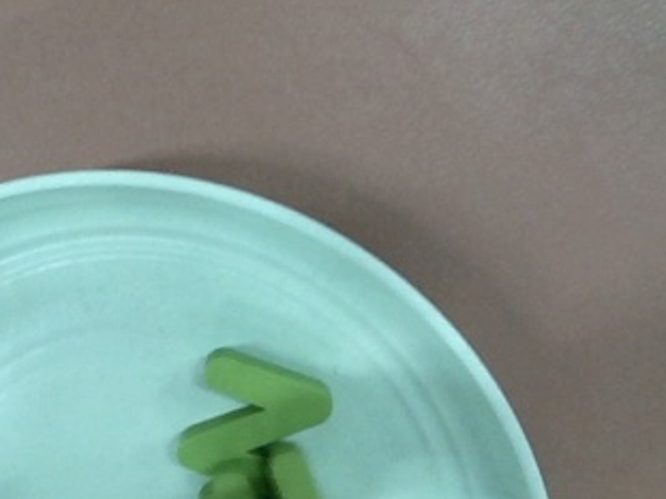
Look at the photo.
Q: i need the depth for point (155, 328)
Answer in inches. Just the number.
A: 7.9
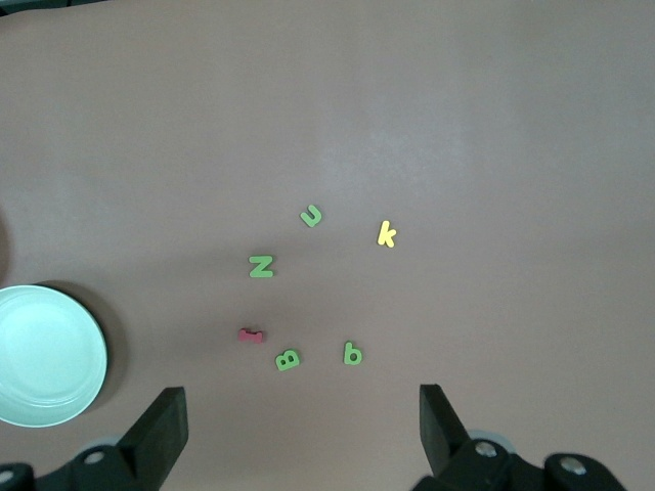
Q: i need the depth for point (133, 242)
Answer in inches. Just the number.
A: 21.2
